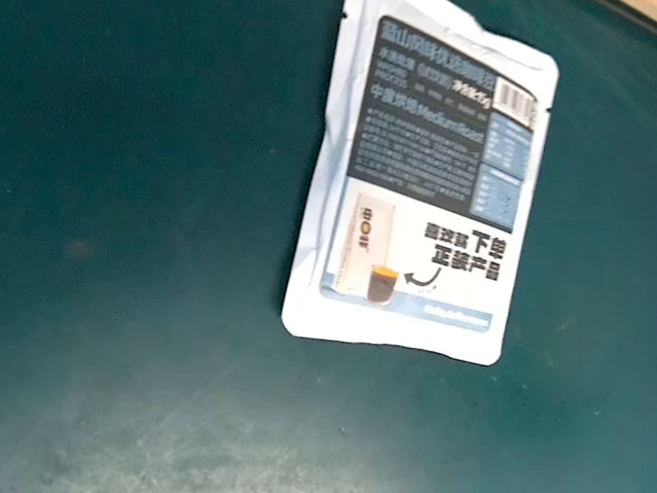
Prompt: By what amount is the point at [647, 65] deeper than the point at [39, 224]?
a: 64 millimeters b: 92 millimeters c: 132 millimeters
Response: b: 92 millimeters

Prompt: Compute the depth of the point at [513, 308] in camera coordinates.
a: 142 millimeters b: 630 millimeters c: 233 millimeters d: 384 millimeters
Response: c: 233 millimeters

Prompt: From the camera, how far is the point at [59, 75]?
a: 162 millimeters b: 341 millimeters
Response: a: 162 millimeters

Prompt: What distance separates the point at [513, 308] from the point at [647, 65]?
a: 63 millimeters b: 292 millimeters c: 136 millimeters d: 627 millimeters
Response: c: 136 millimeters

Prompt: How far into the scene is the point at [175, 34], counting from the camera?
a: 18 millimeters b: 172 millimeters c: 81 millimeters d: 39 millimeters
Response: b: 172 millimeters

